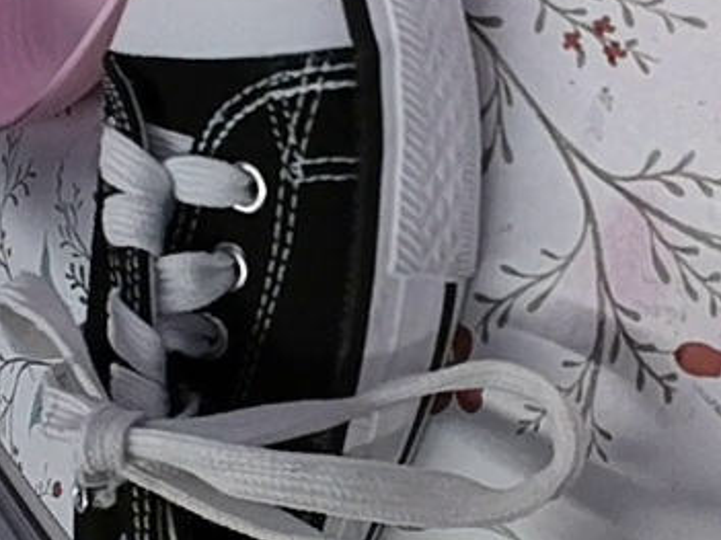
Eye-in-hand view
What's the distance from my viewpoint to the surface at (x=473, y=458)? Round it.
Around 5 inches.
How far from the camera would you say the surface at (x=56, y=263) is? Round it.
Around 9 inches.
Find the distance between the surface at (x=682, y=510) and the camera. Round it.
Around 4 inches.
